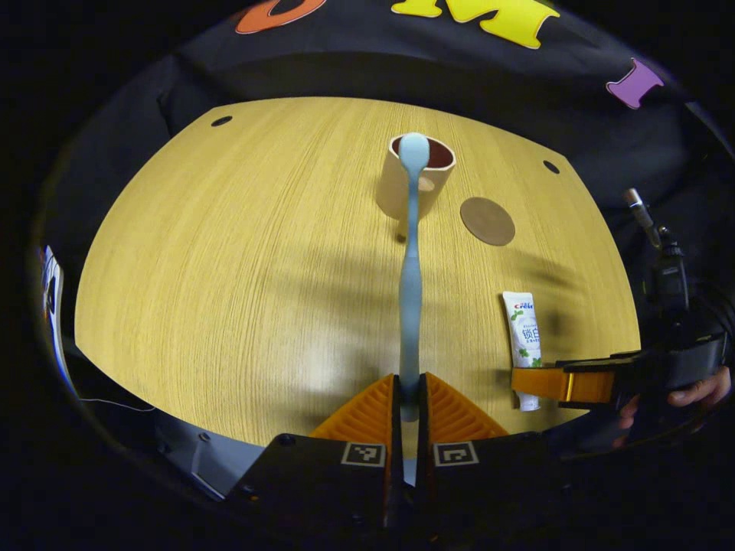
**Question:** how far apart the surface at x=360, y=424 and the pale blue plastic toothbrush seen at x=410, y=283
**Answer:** around 3.3 inches

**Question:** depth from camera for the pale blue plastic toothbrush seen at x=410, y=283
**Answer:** around 5.0 inches

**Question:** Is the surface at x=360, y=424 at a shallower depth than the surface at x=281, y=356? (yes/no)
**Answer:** yes

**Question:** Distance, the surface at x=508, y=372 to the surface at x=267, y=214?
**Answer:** around 14.1 inches

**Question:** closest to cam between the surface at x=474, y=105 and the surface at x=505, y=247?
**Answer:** the surface at x=505, y=247

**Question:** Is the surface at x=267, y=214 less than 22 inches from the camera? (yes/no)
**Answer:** yes

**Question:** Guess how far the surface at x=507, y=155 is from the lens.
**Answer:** around 16.1 inches

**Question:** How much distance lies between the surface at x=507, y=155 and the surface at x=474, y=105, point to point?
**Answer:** around 8.3 inches

